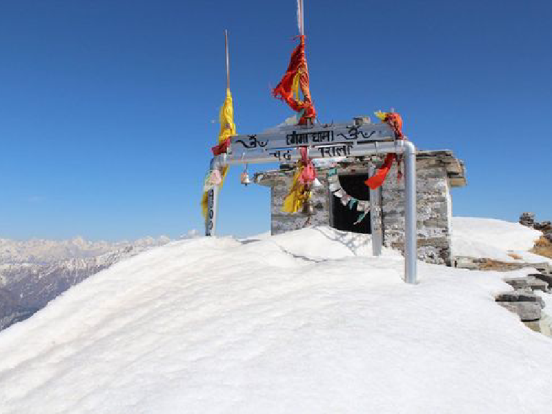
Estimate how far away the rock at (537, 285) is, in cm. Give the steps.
Edge pixels: (528, 282), (549, 289)
Physical size ~ 35.9 cm
Apparent size = sqrt((549 - 528)**2 + (289 - 282)**2) = 22 px
Focal length ~ 370 px
Depth = focal length * physical size / apparent size = 370 * 35.9 / 22 = 603.8 cm
